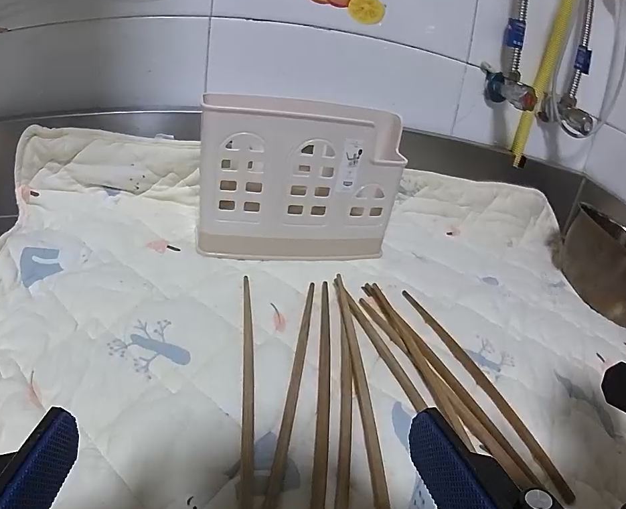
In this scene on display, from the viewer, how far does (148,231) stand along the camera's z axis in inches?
15.27

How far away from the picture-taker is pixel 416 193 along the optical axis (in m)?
0.526

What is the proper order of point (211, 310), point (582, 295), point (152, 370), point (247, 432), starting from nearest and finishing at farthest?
point (247, 432) → point (152, 370) → point (211, 310) → point (582, 295)

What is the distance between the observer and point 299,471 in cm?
20.8

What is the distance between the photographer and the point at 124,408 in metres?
0.217

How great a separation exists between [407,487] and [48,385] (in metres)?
0.232

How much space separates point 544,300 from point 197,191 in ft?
1.370

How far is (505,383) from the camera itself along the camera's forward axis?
0.985 ft

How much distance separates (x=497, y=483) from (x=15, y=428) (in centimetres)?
24.2

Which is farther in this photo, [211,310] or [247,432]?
[211,310]

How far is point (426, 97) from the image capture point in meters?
0.503

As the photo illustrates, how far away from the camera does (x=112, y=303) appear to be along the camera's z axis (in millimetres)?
294

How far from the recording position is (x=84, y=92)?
1.270ft

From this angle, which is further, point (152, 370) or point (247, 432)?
point (152, 370)

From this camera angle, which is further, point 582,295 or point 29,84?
point 582,295

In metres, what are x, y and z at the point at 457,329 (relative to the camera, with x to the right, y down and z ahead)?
(0.131, 0.063, 0.351)

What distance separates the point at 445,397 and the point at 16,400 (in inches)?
11.37

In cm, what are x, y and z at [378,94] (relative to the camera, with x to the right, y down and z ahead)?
(8.7, -20.0, 48.7)

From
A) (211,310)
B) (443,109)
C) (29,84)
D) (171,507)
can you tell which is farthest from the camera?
(443,109)

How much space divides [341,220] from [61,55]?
35.5 centimetres

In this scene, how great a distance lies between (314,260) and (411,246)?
13.4 cm

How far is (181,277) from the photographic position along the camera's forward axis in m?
0.342

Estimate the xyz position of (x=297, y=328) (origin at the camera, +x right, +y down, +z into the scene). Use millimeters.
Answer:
(-11, 57, 316)
